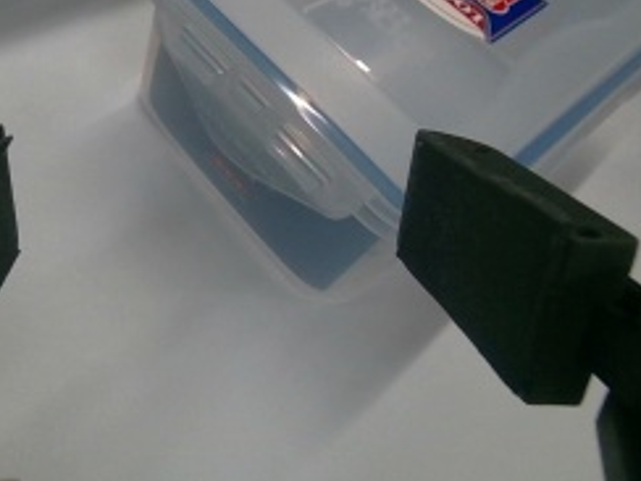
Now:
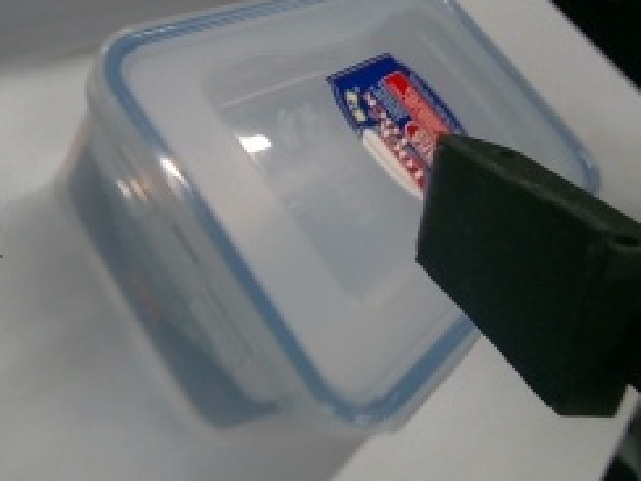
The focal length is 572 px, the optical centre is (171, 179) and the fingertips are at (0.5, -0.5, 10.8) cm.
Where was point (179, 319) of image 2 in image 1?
[264, 173]
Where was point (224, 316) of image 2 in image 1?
[298, 149]
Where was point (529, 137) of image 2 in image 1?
out of view
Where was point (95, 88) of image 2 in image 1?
out of view
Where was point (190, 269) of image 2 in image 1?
[262, 115]
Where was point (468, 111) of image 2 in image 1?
out of view
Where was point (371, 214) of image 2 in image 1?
[432, 54]
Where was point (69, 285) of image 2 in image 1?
[161, 181]
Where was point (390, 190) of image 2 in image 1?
[449, 32]
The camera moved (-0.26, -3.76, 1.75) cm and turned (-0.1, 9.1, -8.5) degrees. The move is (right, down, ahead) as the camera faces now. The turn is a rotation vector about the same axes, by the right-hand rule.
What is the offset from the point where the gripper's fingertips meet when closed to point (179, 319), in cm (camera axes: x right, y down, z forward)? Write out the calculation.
Same point in image 1: (264, 173)
Lens distortion: small
Without the rotation = (264, 173) rotated by (0.1, -9.1, 8.5) degrees = (173, 179)
Disparity in y = 179 - 319 = -140 px
Pixels from centre = 179 - 179 = 0 px
Depth = (focal length * move down - pixels from centre * move ahead) / disparity = (572 * (-3.76) - 0 * 1.75) / (-140) = (-2150.72 - 0) / (-140) = -2150.72 / (-140) = 15.4 cm
Right of the camera = (x - centre x) * depth / focal length = (179 - 171) * 15.4 / 572 = 0.2 cm
Down from the camera = (y - centre y) * depth / focal length = (319 - 179) * 15.4 / 572 = 3.8 cm
Offset = (right, down, depth) - fingertips = (0.2, 3.8, 15.4) - (0.5, -0.5, 10.8) = (-0.3, 4.3, 4.6) cm
Is that point where the fingertips would close? no
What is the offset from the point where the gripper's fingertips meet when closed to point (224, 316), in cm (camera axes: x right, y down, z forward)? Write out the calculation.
Same point in image 1: (298, 149)
Lens distortion: small
Without the rotation = (298, 149) rotated by (0.1, -9.1, 8.5) degrees = (209, 161)
Disparity in y = 161 - 316 = -155 px
Pixels from centre = 161 - 179 = -18 px
Depth = (focal length * move down - pixels from centre * move ahead) / disparity = (572 * (-3.76) - (-18) * 1.75) / (-155) = (-2150.72 - (-31.5)) / (-155) = -2119.22 / (-155) = 13.7 cm
Right of the camera = (x - centre x) * depth / focal length = (224 - 171) * 13.7 / 572 = 1.3 cm
Down from the camera = (y - centre y) * depth / focal length = (316 - 179) * 13.7 / 572 = 3.3 cm
Offset = (right, down, depth) - fingertips = (1.3, 3.3, 13.7) - (0.5, -0.5, 10.8) = (0.8, 3.8, 2.9) cm
Is that point where the fingertips would close? no
